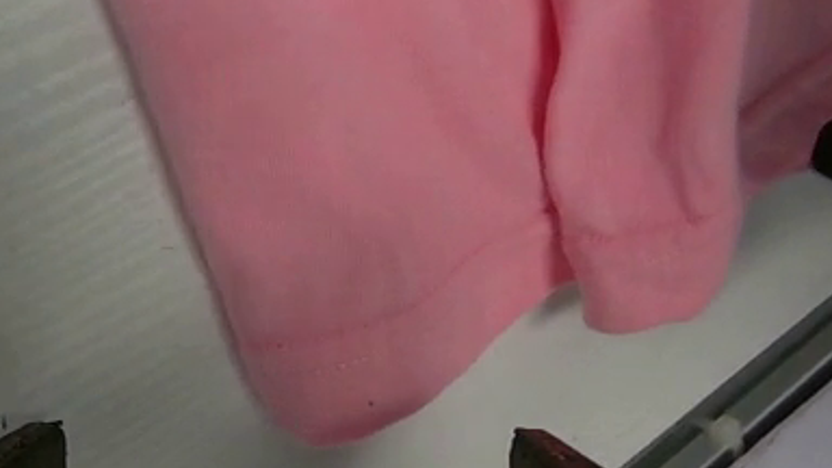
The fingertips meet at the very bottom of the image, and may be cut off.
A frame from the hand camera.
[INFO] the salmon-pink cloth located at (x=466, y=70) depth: 17.1cm
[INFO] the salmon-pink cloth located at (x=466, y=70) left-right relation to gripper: right
